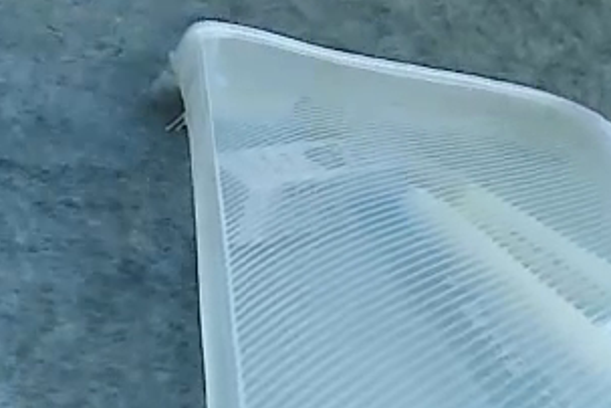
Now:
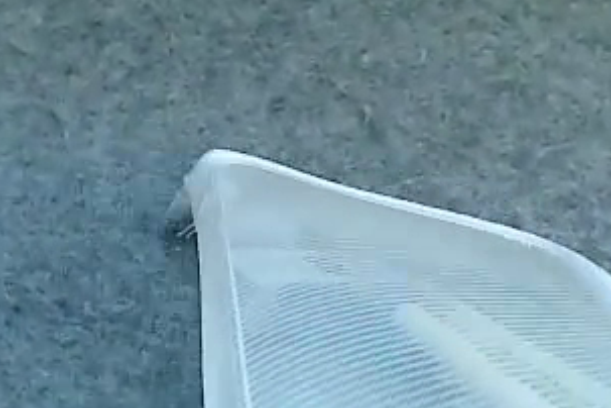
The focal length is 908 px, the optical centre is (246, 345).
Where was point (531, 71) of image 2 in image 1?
out of view
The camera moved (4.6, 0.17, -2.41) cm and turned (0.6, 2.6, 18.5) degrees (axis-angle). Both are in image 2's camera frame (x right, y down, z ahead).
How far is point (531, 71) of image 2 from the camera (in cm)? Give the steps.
In image 1: out of view, so can't triangulate
Estimated depth ≈ 33.5 cm
